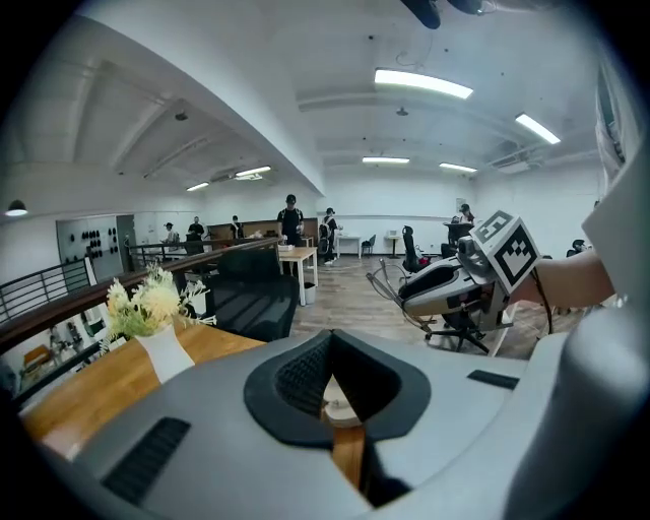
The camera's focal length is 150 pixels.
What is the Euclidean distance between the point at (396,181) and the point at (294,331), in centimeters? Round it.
~541 cm.

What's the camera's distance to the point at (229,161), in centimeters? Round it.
~385 cm.

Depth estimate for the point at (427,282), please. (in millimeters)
~234 mm.

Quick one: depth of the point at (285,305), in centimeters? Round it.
~70 cm.

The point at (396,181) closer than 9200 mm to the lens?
Yes.

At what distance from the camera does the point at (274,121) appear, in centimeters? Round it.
~152 cm.

